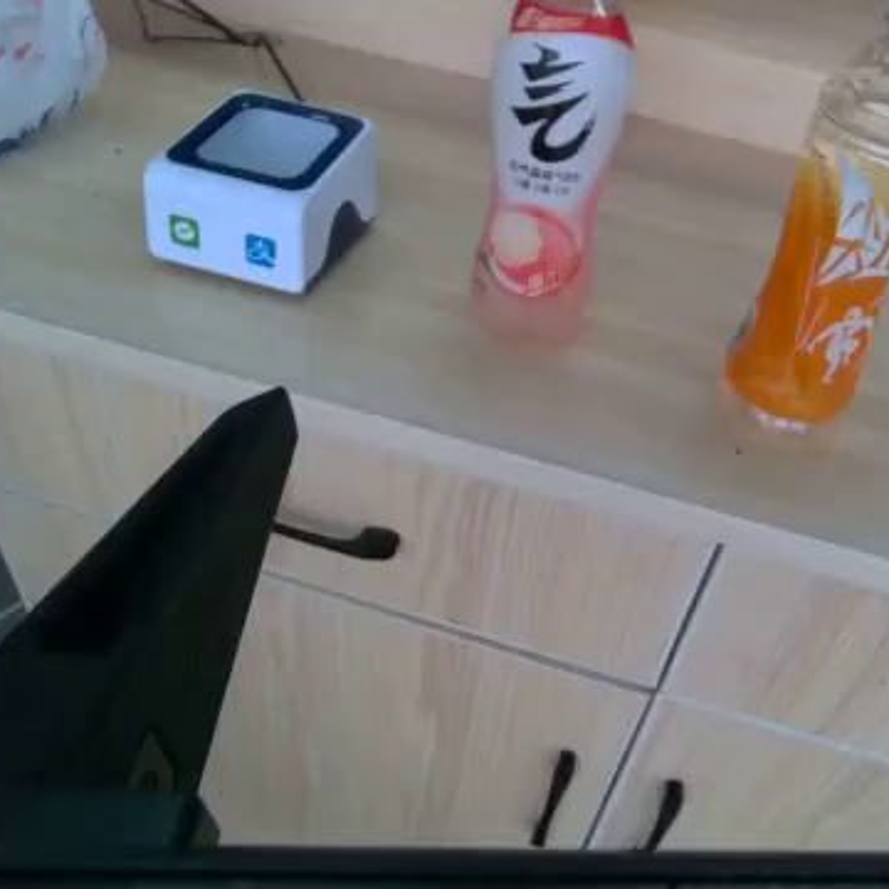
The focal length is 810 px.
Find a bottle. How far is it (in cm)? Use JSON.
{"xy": [566, 58], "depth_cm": 34.1}
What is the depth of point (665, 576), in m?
0.40
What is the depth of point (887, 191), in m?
0.32
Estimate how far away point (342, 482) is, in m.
0.42
